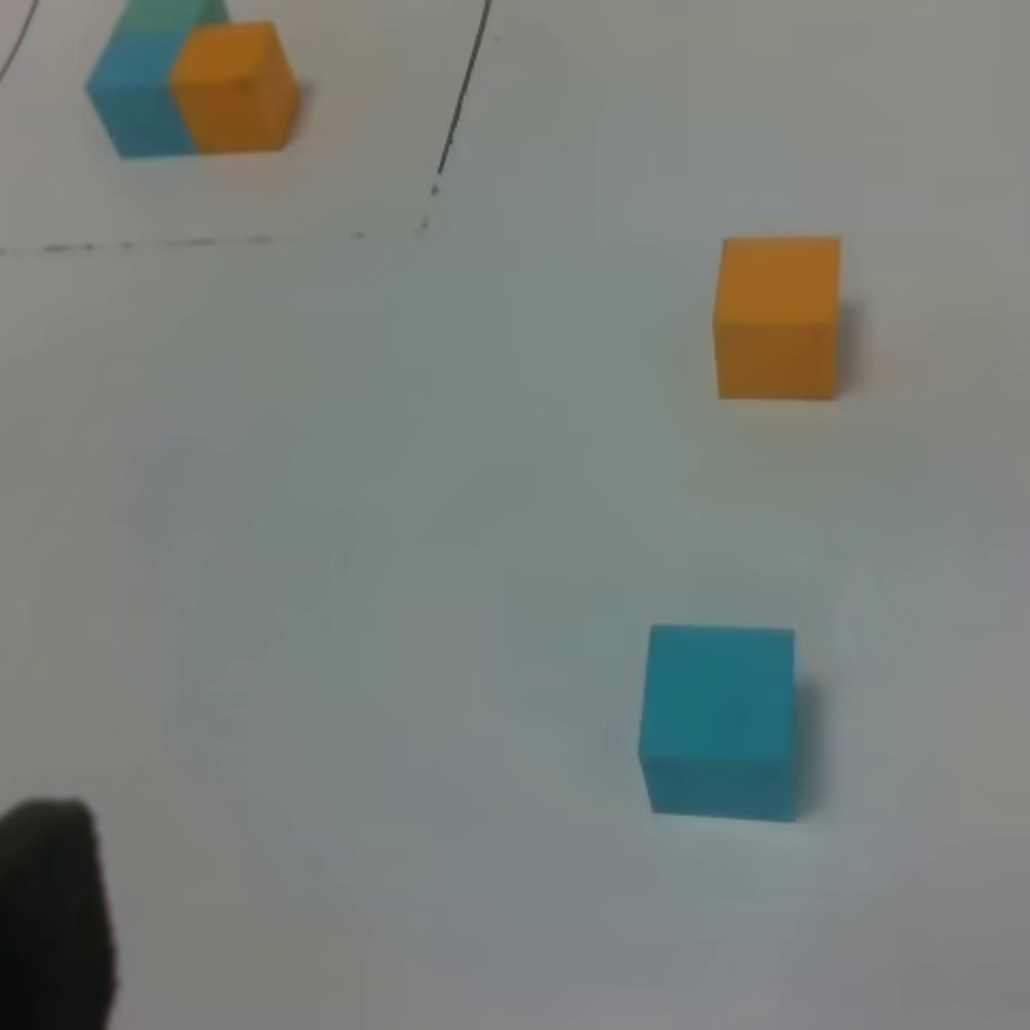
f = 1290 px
Question: The blue cube at (722, 719) less wide than 2 cm? Write 1 for yes and 0 for no.
Answer: 0

Question: Determine whether the orange cube at (780, 318) is narrower than 9 cm. Write 1 for yes and 0 for no.
Answer: 1

Question: What's the depth to the orange cube at (780, 318)?
Answer: It's roughly 43.3 cm from the lens.

